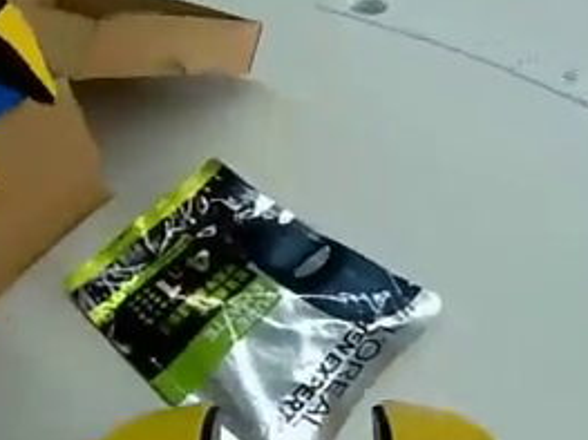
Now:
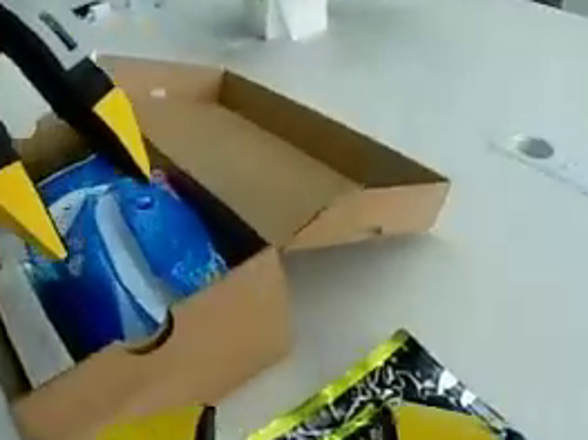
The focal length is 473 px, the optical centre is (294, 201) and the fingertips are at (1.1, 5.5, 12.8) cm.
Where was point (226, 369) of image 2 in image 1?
[48, 215]
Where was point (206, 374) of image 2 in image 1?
[27, 216]
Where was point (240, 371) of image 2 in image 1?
[64, 219]
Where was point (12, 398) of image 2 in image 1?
out of view
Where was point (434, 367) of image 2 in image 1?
[250, 192]
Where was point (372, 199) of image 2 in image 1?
[157, 27]
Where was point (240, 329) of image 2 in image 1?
[51, 172]
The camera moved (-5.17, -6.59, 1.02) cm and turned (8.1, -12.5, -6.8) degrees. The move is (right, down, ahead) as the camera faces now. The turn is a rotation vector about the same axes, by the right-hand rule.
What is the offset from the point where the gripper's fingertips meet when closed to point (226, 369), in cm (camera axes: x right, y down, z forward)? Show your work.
Same point in image 1: (48, 215)
Lens distortion: too large to triangulate
Depth by eye ≈ 25.1 cm
Right of the camera ≈ -3.8 cm
Down from the camera ≈ 9.5 cm
Offset = (right, down, depth) - fingertips = (-3.8, 9.5, 25.1) - (1.1, 5.5, 12.8) = (-4.9, 4.0, 12.3) cm
If I closed now, would that point be between the fingertips? no
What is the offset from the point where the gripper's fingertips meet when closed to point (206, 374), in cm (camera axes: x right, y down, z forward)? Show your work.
Same point in image 1: (27, 216)
Lens distortion: too large to triangulate
Depth by eye ≈ 24.1 cm
Right of the camera ≈ -4.8 cm
Down from the camera ≈ 9.4 cm
Offset = (right, down, depth) - fingertips = (-4.8, 9.4, 24.1) - (1.1, 5.5, 12.8) = (-5.9, 3.9, 11.3) cm
If I closed now, would that point be between the fingertips? no
